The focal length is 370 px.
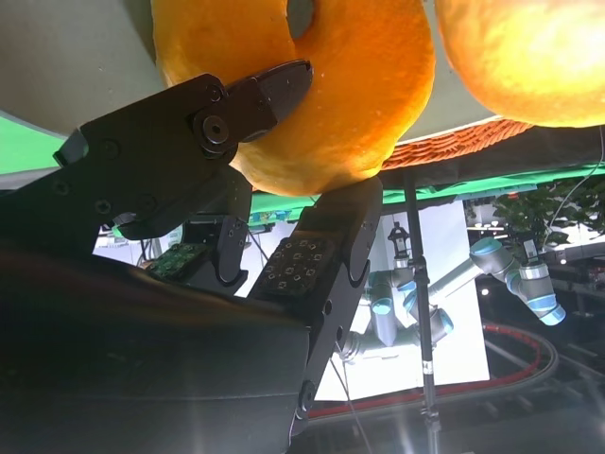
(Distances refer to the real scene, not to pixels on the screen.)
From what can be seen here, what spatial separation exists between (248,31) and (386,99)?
45 mm

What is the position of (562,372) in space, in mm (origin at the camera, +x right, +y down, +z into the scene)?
(2444, 1393, 3465)

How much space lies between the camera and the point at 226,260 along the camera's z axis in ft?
0.404

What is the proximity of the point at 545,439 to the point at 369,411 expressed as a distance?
4.590ft

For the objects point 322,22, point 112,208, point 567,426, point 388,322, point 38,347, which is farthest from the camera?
point 567,426

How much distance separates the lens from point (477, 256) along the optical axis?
1.371 meters

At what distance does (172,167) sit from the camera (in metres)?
0.076

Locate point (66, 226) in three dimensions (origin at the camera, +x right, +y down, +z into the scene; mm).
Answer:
(-42, 0, 63)

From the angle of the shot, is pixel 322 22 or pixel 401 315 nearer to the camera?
pixel 322 22

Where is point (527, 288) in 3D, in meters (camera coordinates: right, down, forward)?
(0.614, 0.175, 1.015)

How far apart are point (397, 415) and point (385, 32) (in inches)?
148.24

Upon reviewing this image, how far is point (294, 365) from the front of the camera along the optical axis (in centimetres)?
7.5

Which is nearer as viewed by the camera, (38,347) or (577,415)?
(38,347)

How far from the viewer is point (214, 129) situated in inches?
3.18

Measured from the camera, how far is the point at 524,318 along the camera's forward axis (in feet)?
14.161

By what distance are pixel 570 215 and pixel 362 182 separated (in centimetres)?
346.1

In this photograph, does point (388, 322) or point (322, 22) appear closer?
point (322, 22)

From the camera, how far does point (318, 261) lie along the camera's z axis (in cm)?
9.8

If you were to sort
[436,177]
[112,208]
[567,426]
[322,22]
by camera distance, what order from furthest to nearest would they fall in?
[567,426] > [436,177] > [322,22] > [112,208]

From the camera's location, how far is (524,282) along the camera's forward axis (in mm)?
1022

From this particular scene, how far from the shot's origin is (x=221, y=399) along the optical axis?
0.202 ft

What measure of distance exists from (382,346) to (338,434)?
6.990 ft
